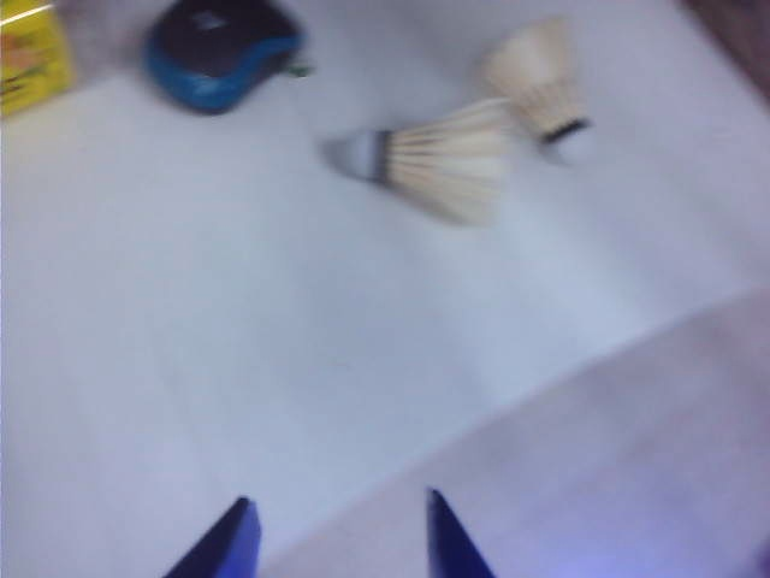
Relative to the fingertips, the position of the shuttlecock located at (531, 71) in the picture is higher.
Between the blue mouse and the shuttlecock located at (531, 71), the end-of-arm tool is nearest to the blue mouse.
